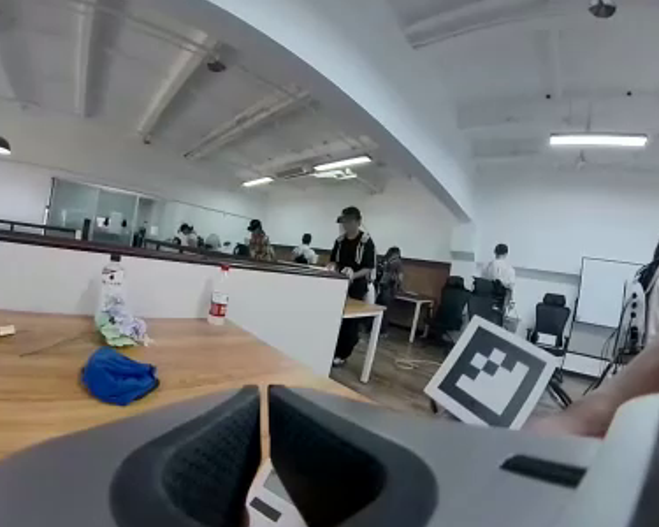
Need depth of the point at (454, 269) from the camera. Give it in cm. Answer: 448.4 centimeters.
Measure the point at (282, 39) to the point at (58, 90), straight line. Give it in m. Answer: 4.768 meters.
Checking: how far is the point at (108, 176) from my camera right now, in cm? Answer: 384.1 centimeters.
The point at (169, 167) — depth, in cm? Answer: 455.4 centimeters.
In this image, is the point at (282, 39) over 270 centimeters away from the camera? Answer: No.
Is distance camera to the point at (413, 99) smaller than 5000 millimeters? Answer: Yes.
